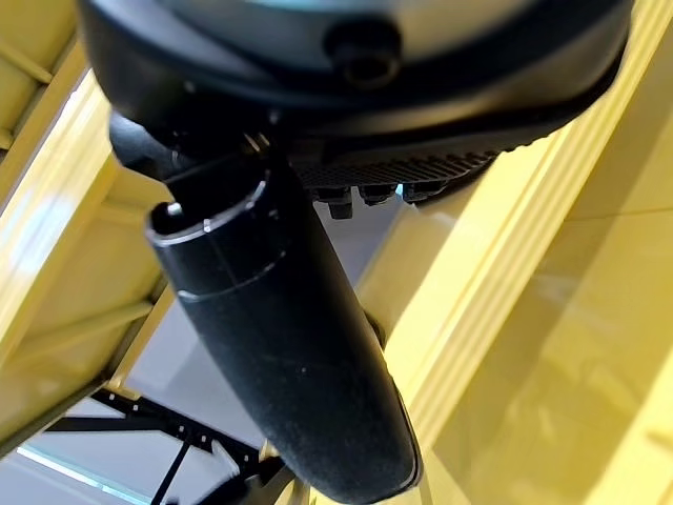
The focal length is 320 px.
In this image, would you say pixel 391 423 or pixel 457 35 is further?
pixel 391 423

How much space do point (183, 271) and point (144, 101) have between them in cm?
2.9

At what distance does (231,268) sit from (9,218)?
331 mm

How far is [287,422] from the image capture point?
0.070 meters

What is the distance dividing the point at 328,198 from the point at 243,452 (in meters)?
0.807

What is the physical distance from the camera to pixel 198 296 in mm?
61

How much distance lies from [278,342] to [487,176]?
0.381 m

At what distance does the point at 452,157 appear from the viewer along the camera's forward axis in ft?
0.225

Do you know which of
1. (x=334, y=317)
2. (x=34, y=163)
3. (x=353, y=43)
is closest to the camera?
(x=353, y=43)

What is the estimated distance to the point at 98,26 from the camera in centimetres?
4.3

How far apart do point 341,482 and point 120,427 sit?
2.701 feet

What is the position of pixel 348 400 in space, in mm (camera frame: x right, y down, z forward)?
(3, 31, 71)

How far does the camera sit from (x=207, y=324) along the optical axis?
0.209 feet

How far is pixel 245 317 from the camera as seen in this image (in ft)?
0.200

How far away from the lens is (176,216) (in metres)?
0.060

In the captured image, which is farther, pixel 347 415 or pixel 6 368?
pixel 6 368

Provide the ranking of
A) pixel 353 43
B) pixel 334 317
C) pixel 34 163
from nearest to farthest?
pixel 353 43 < pixel 334 317 < pixel 34 163

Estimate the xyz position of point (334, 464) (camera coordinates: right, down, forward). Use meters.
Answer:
(0.000, 0.050, 0.078)

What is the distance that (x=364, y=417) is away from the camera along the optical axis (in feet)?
0.242

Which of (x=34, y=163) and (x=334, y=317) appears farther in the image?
(x=34, y=163)

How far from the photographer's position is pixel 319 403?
0.069 m

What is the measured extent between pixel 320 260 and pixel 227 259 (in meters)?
0.018

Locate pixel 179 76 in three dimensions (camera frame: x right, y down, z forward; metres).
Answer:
(-0.023, -0.027, 0.046)
